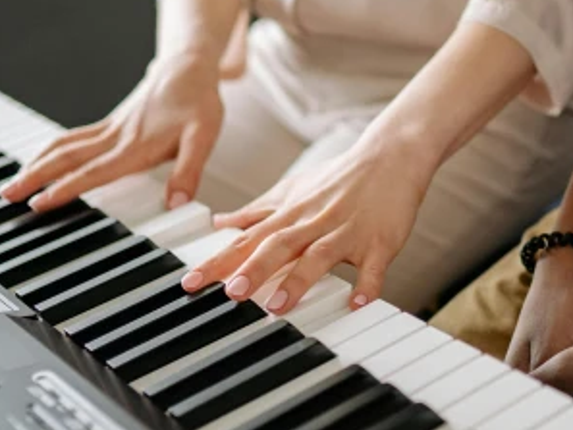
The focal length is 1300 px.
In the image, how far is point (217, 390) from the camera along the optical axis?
0.74m

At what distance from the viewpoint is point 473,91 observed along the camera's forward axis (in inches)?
43.9

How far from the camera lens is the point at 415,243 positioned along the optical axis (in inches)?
51.0

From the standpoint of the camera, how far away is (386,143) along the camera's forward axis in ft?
3.45

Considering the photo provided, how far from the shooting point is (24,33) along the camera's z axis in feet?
7.25

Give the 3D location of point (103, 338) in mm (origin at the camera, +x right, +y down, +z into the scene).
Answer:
(-109, 74, 812)

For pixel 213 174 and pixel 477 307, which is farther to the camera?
pixel 213 174

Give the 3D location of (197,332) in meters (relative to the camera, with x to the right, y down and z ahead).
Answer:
(-0.05, 0.07, 0.81)

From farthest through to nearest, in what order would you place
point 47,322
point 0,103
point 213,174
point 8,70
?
point 8,70, point 213,174, point 0,103, point 47,322

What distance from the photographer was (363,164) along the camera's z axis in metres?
1.02

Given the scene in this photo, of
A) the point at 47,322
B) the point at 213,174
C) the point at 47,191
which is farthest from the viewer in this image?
the point at 213,174

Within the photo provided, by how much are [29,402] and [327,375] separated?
0.53ft

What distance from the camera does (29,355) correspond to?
2.60ft

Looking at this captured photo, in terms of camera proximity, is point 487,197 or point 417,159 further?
point 487,197

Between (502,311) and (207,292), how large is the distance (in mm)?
349

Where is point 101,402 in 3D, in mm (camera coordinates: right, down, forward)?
(-99, 102, 733)

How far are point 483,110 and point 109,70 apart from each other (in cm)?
131

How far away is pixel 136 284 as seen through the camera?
2.89 feet

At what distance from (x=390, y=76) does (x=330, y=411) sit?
2.53 ft

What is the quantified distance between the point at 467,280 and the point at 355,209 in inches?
15.9

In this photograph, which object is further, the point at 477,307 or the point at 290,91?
the point at 290,91

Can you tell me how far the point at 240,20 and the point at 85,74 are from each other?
872 millimetres

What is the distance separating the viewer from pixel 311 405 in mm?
717
